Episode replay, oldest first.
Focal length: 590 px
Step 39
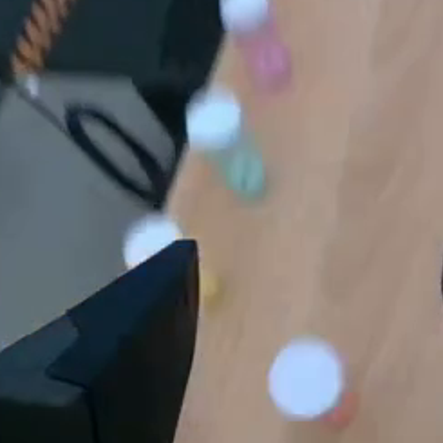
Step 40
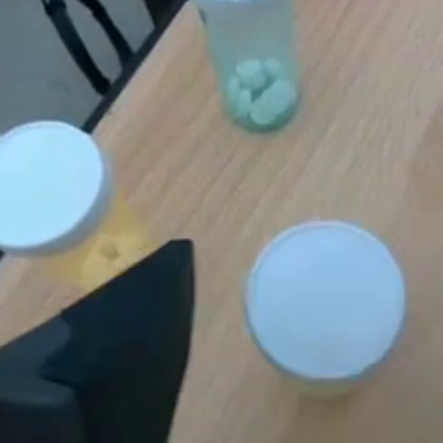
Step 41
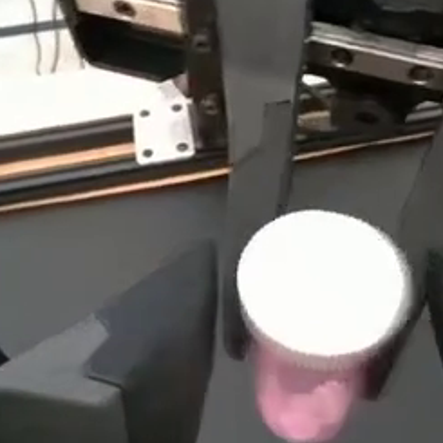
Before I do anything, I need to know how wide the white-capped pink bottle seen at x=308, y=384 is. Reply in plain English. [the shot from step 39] Best guess: 2.6 cm.
